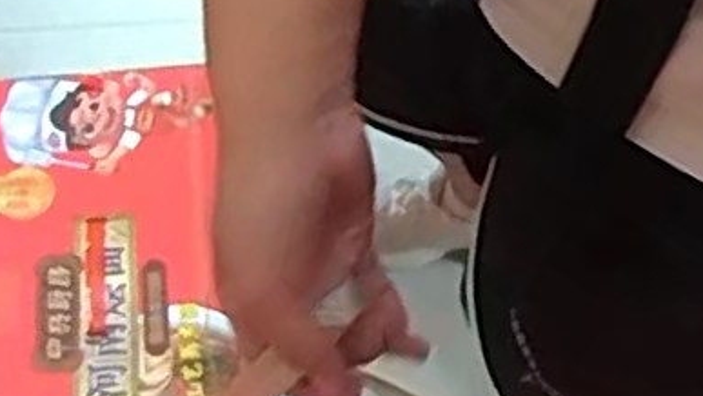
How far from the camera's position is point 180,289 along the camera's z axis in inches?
38.00

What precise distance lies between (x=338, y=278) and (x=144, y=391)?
0.48m

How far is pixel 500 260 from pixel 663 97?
0.30 m

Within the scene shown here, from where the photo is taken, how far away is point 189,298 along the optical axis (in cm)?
95.9

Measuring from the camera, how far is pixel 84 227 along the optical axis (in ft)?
3.22

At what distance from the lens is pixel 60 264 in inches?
37.98

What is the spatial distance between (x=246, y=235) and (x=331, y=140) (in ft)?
0.16

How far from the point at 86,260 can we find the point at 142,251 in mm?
50

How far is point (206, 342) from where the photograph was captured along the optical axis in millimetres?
937

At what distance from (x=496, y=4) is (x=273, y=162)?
0.11 m

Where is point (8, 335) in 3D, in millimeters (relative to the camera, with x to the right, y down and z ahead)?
(-295, 118, 945)

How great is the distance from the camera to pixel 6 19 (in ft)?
4.91

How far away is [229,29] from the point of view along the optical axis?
41.3cm

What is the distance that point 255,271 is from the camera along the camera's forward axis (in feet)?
1.42

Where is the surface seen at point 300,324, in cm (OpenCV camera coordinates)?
(-2.1, 5.0, 44.6)

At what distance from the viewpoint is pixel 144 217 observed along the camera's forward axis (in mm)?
991

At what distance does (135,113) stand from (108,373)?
0.25 meters

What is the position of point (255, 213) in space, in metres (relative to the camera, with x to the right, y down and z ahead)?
(-0.038, 0.006, 0.432)
